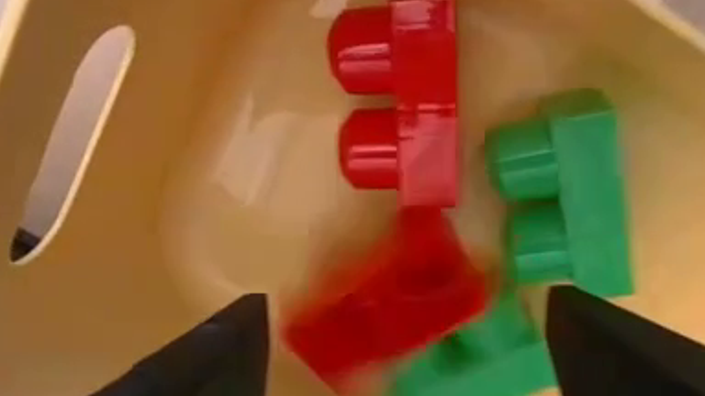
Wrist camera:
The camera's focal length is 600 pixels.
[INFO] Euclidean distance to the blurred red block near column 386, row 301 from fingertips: 93 millimeters
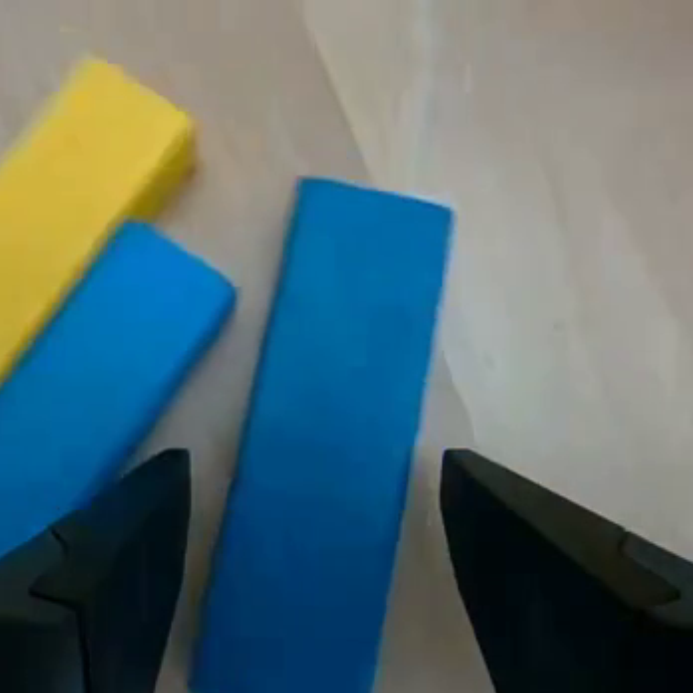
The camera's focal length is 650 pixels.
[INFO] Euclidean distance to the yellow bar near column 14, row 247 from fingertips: 65 millimeters
